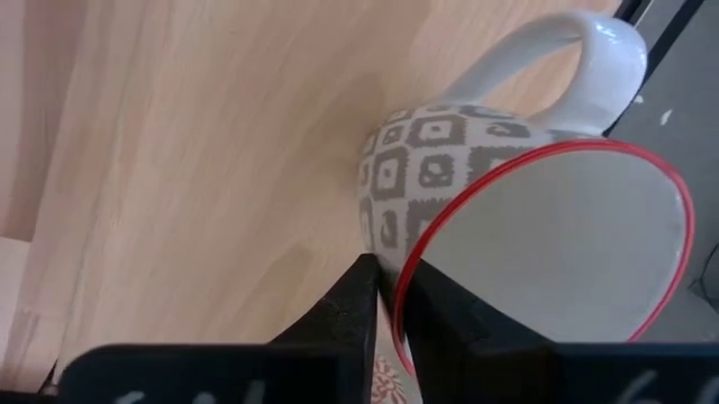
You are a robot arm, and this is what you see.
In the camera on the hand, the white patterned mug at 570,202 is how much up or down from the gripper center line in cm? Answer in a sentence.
Move 2.0 cm up.
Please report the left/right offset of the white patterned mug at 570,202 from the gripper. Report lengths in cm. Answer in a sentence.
It's 5.0 cm right.
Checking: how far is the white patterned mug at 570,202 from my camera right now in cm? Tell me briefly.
Somewhere near 10.3 cm.
